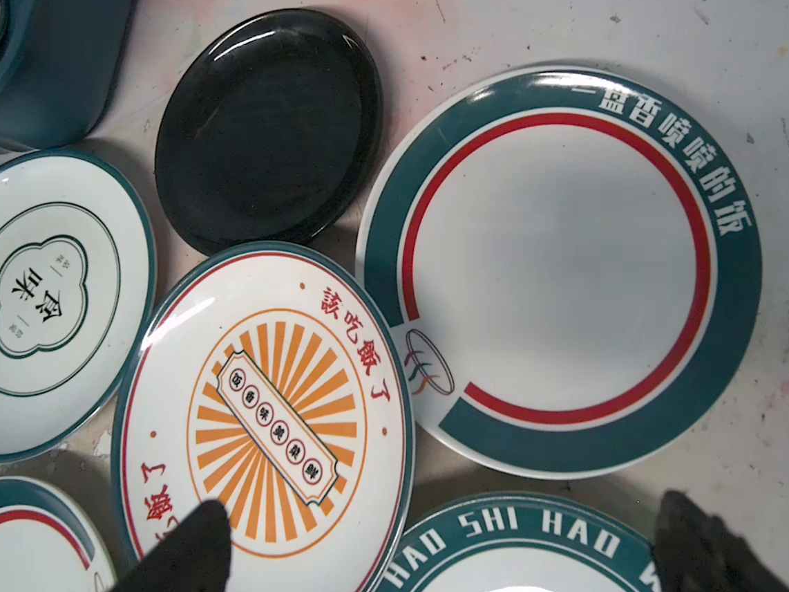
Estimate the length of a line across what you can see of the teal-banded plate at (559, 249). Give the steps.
Real size ~ 18.0 cm
Opposite edges: (489, 80), (644, 456)
Size in the image = sqrt((644 - 489)**2 + (456 - 80)**2) = 407 px
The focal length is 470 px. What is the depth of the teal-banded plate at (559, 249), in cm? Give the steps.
Depth = focal length * real size / size in the image = 470 * 18.0 / 407 = 20.8 cm
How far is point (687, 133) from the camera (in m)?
0.214
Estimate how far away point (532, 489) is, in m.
0.213
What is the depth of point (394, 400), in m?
0.211
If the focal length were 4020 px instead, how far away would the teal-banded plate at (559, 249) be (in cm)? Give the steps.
Depth = focal length * real size / size in the image = 4020 * 18.0 / 407 = 177.8 cm
